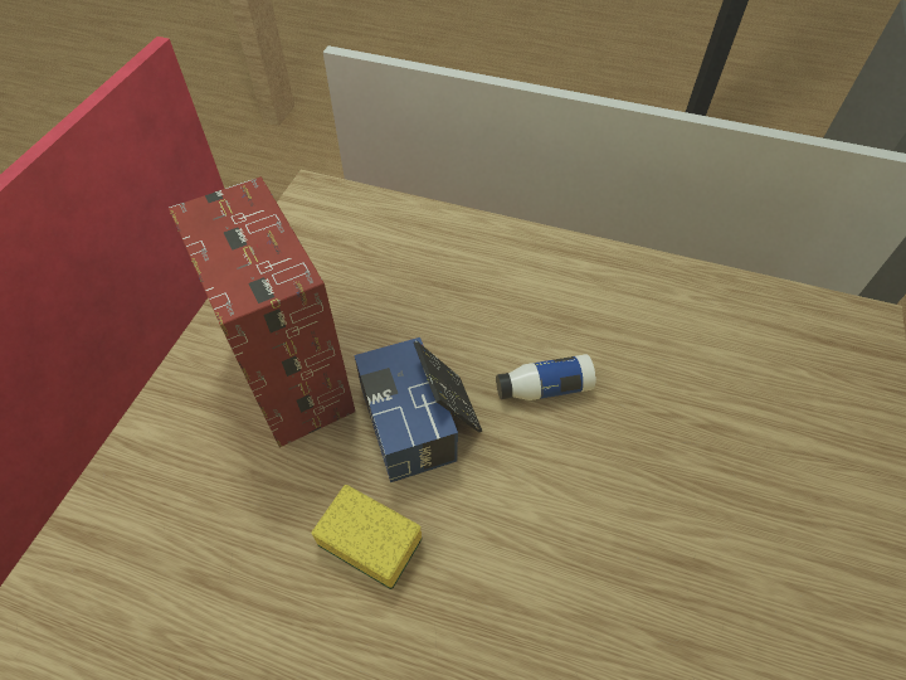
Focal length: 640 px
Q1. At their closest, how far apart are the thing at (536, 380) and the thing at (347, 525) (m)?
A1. 0.180

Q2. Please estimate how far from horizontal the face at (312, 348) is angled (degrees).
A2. 90

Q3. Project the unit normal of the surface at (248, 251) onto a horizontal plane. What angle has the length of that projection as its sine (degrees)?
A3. 0

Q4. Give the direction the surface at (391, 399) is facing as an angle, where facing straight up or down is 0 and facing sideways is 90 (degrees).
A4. 0

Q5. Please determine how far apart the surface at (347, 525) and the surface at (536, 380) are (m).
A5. 0.262

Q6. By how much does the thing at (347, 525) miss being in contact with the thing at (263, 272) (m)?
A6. 0.093

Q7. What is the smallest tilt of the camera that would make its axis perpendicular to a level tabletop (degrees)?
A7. 36

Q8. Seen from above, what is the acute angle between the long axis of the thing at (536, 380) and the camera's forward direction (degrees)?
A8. 79

